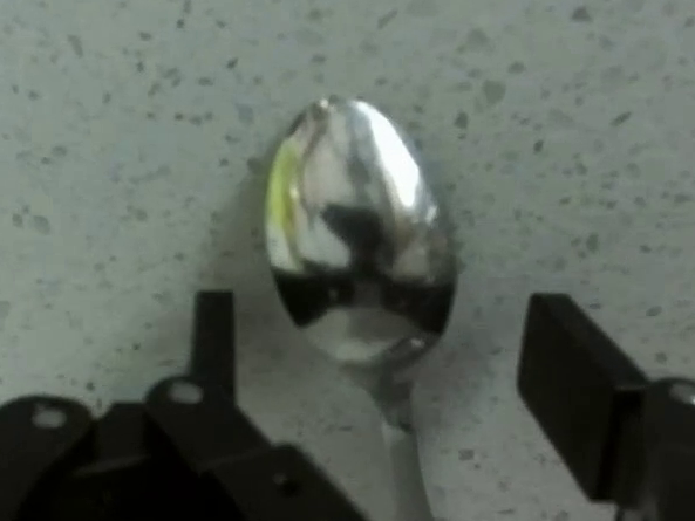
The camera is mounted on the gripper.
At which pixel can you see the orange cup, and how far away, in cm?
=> I can't see the orange cup here.
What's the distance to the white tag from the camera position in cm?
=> I don't see any white tag in this image.
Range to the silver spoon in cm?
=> 15.7 cm
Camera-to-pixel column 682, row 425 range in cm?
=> 12.4 cm
